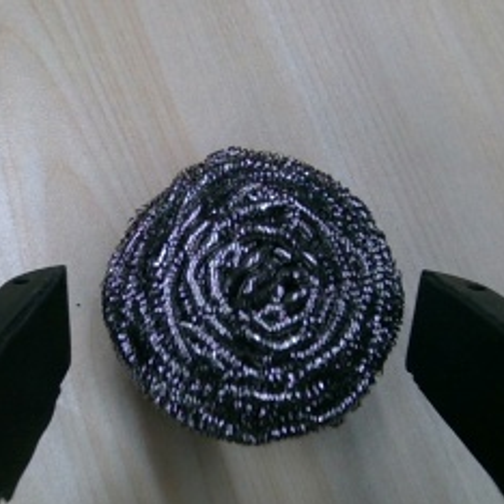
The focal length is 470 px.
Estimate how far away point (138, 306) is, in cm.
9.4
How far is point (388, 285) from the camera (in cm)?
9.3
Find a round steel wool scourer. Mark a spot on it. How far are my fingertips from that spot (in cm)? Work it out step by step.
Where the fingertips would meet: pixel (230, 285), depth ~ 11.2 cm
Round steel wool scourer: pixel (253, 289), depth ~ 9.1 cm
Ahead = object depth - fingertip depth = 9.1 - 11.2 = -2.1 cm
Right of the fingertips ~ 0.3 cm
Down from the fingertips ~ 0.0 cm
Distance = sqrt(ahead**2 + right**2 + down**2) = sqrt((-2.1)**2 + 0.3**2 + 0.0**2) = 2.1 cm
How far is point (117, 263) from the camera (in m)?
0.098
